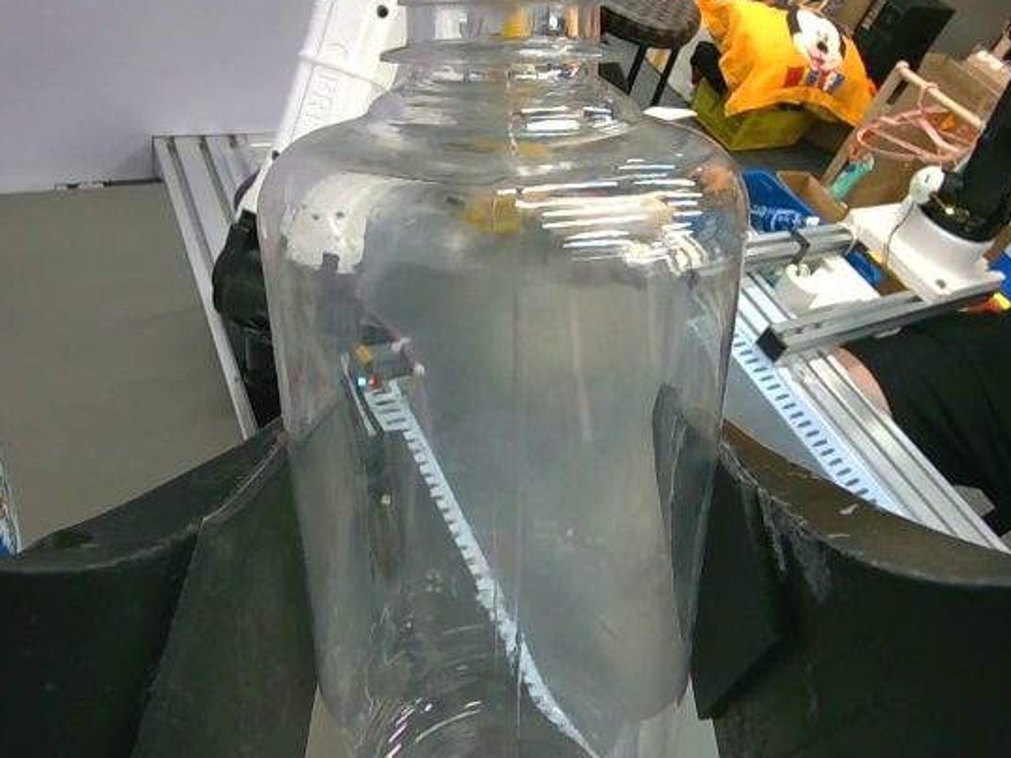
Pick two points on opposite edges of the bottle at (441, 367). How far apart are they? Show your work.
Real size ~ 5.7 cm
Endpoints: (278, 367), (726, 367)
Apparent size = 726 - 278 = 448 px
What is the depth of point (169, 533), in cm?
7.8
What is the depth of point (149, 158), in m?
0.730
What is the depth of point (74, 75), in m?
0.640
